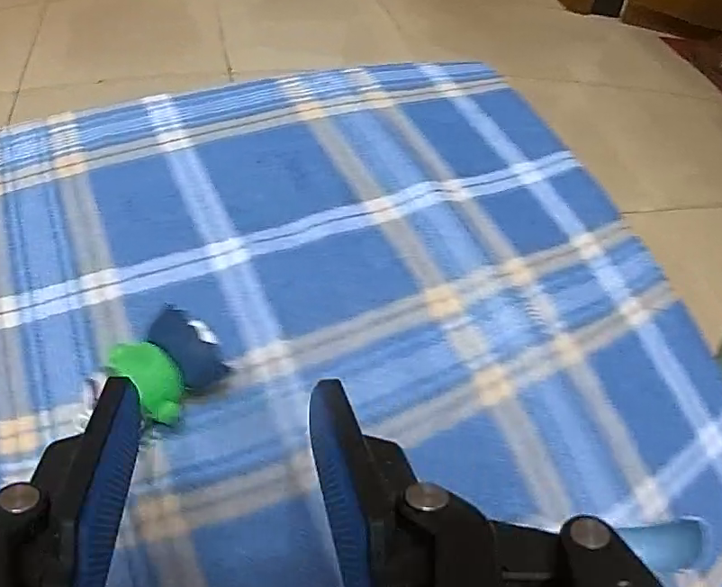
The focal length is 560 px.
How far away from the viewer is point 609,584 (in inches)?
2.58

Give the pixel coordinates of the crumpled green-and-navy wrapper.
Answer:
[167,364]

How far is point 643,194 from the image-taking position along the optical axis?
1223 millimetres

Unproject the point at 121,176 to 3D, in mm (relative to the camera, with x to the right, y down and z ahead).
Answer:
(-98, -48, 209)

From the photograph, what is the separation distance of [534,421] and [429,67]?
20.9cm

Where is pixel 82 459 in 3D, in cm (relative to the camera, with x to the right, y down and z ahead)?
(-4.5, 2.9, 8.1)

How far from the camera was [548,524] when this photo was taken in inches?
6.41

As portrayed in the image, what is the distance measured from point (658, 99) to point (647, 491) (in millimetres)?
1772

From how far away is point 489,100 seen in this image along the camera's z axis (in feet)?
0.955

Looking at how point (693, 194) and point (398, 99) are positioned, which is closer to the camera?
point (398, 99)

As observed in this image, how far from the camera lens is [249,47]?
4.107 feet

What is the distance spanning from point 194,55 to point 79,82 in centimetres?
28.5

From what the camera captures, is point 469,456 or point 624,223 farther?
point 624,223

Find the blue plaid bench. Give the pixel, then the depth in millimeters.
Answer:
(329, 215), 218 millimeters

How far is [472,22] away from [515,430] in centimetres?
164.8

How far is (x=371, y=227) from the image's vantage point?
21.8 cm

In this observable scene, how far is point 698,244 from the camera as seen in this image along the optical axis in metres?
1.170

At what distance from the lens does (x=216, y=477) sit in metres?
0.152

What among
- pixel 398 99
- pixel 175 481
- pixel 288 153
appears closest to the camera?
pixel 175 481
